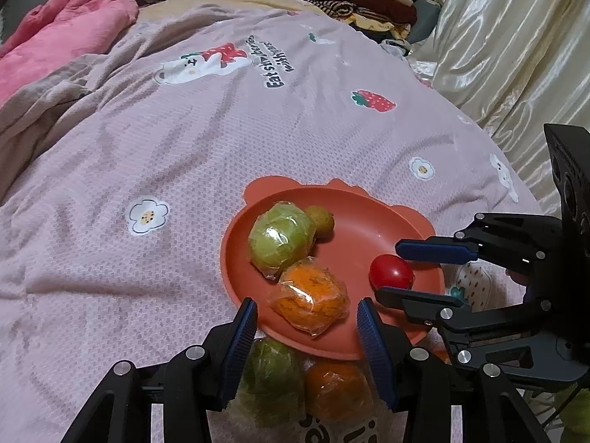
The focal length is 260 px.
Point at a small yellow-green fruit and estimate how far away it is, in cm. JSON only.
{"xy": [323, 219], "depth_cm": 18.8}
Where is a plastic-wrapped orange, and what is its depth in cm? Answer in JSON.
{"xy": [337, 387], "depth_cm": 12.4}
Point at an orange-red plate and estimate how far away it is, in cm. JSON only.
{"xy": [369, 226], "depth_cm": 20.7}
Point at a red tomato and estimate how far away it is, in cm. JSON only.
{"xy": [392, 271], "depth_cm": 16.6}
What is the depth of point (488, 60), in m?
0.837
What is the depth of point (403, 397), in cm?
6.4
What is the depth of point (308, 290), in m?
0.140
